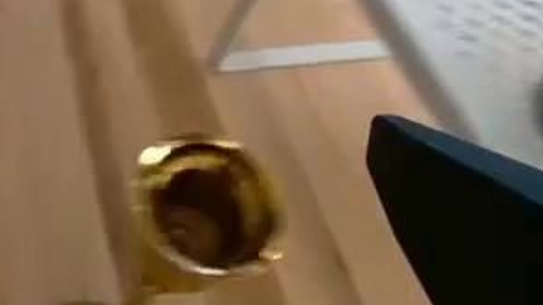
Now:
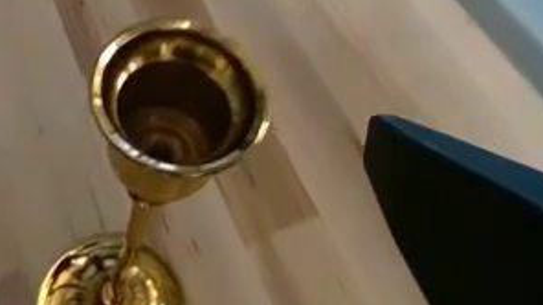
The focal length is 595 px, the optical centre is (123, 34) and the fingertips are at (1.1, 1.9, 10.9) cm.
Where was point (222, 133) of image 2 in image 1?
[238, 242]
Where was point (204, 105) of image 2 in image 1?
[224, 214]
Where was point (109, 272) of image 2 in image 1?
out of view
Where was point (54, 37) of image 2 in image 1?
[64, 99]
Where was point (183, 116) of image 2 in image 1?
[205, 219]
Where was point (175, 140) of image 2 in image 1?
[193, 238]
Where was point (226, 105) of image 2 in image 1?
[247, 218]
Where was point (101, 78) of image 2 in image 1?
[142, 173]
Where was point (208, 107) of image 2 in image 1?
[230, 217]
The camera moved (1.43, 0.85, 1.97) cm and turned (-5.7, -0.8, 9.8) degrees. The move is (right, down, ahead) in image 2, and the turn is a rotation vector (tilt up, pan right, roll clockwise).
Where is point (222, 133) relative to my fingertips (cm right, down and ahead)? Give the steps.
Match in image 1: (238, 242)
Lens distortion: small
Corrected for the turn = (238, 242) rotated by (5.7, 0.8, -9.8) degrees = (271, 156)
Shift in x = 271 - 222 = 49 px
Pixels from centre = 271 - 123 = 148 px
Depth = (focal length · move right - pixels from centre · move ahead) / shift = (595 · 1.43 - 148 · 1.97) / 49 = (850.85 - 291.56) / 49 = 559.29 / 49 = 11.4 cm
Right of the camera = (x - centre x) · depth / focal length = (222 - 123) · 11.4 / 595 = 1.9 cm
Down from the camera = (y - centre y) · depth / focal length = (133 - 34) · 11.4 / 595 = 1.9 cm
From the fingertips = (right, down, depth) - fingertips = (1.9, 1.9, 11.4) - (1.1, 1.9, 10.9) = (0.8, 0.0, 0.5) cm
Is that point where the fingertips would close? yes
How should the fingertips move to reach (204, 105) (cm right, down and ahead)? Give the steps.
Match in image 1: (224, 214)
Lens distortion: small
Corrected for the turn = (224, 214) rotated by (5.7, 0.8, -9.8) degrees = (254, 132)
Shift in x = 254 - 204 = 50 px
Pixels from centre = 254 - 123 = 131 px
Depth = (focal length · move right - pixels from centre · move ahead) / shift = (595 · 1.43 - 131 · 1.97) / 50 = (850.85 - 258.07) / 50 = 592.78 / 50 = 11.9 cm
Right of the camera = (x - centre x) · depth / focal length = (204 - 123) · 11.9 / 595 = 1.6 cm
Down from the camera = (y - centre y) · depth / focal length = (105 - 34) · 11.9 / 595 = 1.4 cm
From the fingertips = (right, down, depth) - fingertips = (1.6, 1.4, 11.9) - (1.1, 1.9, 10.9) = (0.5, -0.5, 1.0) cm
Is that point where the fingertips would close? maybe
